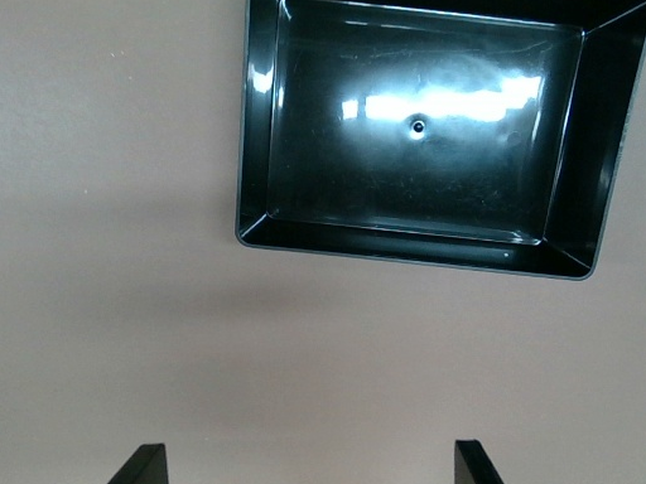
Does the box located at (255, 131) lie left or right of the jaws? left
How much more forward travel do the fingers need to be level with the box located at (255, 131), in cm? 31.6
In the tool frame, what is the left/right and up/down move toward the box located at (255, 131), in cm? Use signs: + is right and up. (-6.9, 15.8)
